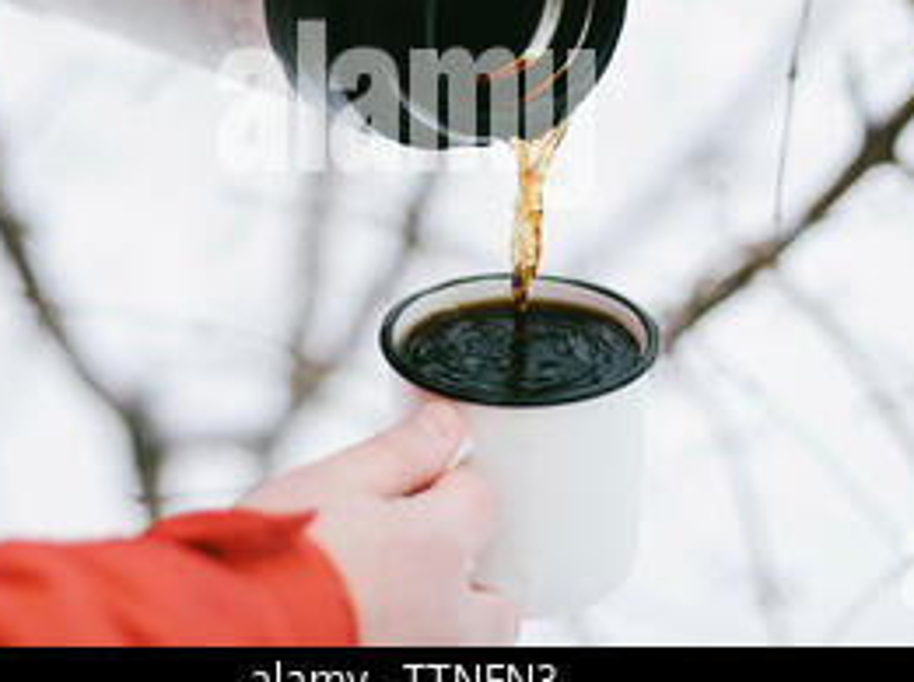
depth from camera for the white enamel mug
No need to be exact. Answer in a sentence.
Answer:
The camera depth at the white enamel mug is 575 mm.
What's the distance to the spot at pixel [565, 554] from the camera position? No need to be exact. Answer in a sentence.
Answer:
The spot at pixel [565, 554] is at a depth of 593 mm.
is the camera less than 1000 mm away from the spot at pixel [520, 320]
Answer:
Yes.
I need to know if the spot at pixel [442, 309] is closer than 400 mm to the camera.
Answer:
No.
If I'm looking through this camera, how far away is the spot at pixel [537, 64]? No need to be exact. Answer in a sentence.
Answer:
From the viewpoint of this photo, the spot at pixel [537, 64] is 601 mm away.
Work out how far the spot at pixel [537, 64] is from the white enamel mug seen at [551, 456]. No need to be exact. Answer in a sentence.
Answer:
The actual distance between the spot at pixel [537, 64] and the white enamel mug seen at [551, 456] is close to 120 mm.
